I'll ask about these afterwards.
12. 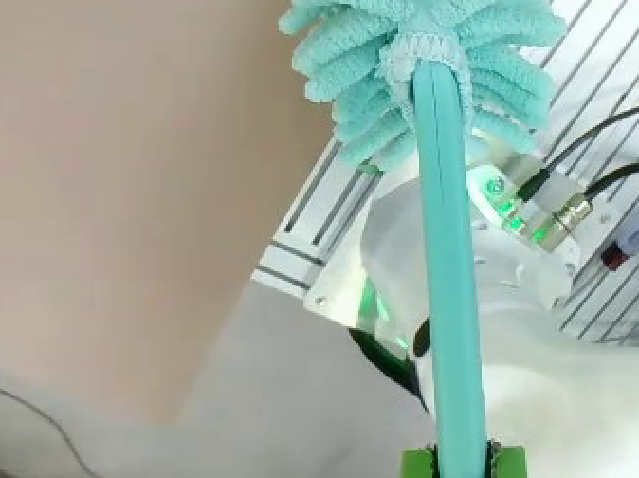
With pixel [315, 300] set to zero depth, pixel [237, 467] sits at 1.10 m.
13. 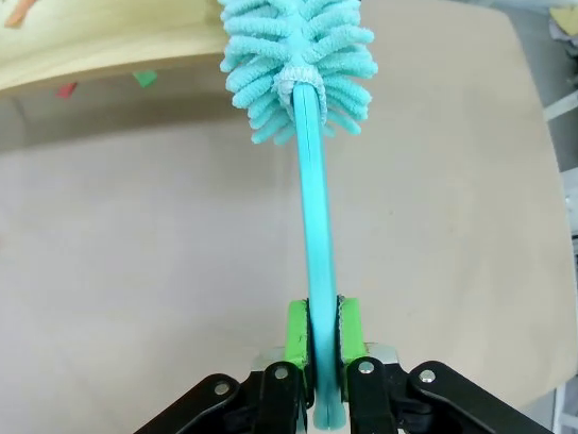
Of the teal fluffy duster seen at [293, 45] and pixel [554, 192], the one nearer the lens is the teal fluffy duster seen at [293, 45].
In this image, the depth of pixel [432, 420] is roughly 0.09 m.
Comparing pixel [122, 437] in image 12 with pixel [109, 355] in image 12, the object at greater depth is pixel [122, 437] in image 12.
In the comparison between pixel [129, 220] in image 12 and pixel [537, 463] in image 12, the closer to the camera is pixel [537, 463] in image 12.
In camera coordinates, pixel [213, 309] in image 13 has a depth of 0.38 m.
